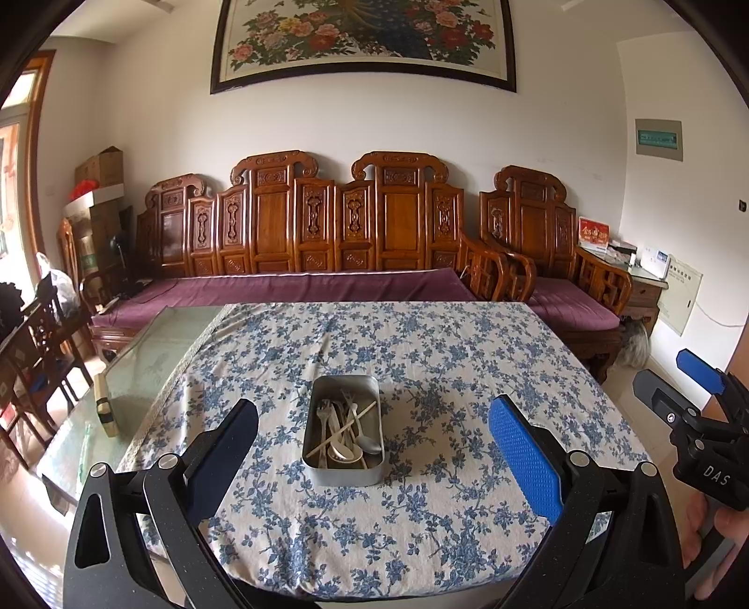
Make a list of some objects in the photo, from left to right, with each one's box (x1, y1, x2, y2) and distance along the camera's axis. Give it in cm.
- carved wooden sofa: [81, 151, 510, 352], 147.0 cm
- purple seat cushion: [93, 268, 476, 330], 134.9 cm
- blue floral tablecloth: [121, 302, 647, 599], 34.1 cm
- gray metal tray: [302, 375, 385, 487], 55.1 cm
- silver spoon: [316, 406, 331, 469], 48.7 cm
- silver spoon: [348, 401, 381, 455], 45.7 cm
- carved wooden sofa: [480, 166, 632, 383], 145.7 cm
- purple seat cushion: [528, 277, 620, 331], 114.9 cm

